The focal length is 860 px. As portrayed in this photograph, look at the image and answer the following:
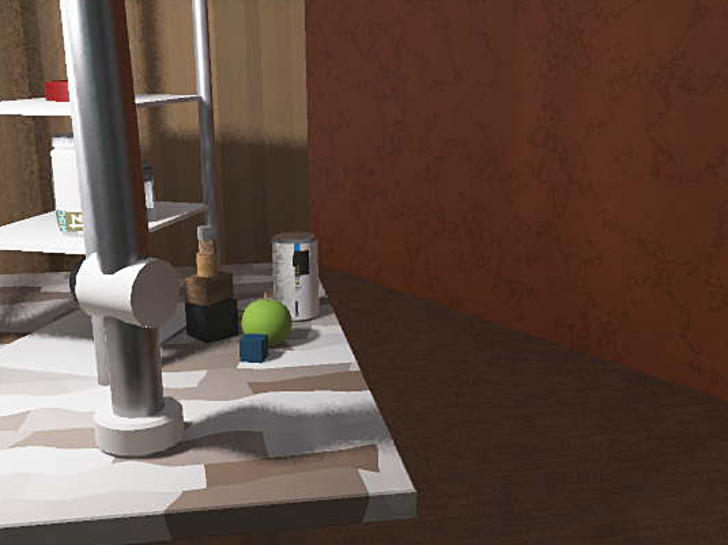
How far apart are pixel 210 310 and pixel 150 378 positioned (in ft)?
1.055

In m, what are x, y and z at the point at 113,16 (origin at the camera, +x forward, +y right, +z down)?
(0.744, -0.215, -0.219)

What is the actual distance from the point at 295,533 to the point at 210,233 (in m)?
0.969

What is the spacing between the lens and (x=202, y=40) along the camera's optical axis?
120.5 cm

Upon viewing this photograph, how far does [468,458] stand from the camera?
2692mm

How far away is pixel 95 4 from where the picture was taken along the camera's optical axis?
28.88 inches

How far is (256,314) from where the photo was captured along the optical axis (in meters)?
1.116

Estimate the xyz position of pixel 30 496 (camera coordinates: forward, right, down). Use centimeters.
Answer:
(75.7, -29.7, 20.0)

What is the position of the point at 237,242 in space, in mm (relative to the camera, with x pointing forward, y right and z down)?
(1703, -251, -59)

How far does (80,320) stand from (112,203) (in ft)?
1.688

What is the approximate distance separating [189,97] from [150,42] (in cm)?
46.1

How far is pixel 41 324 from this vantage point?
1.245 metres

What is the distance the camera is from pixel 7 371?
105.7 centimetres

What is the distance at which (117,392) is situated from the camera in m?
0.832

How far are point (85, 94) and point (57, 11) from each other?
90.2 cm

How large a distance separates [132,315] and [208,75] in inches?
21.06

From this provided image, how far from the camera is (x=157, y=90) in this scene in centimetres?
160.8

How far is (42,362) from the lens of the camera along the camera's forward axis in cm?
107.3
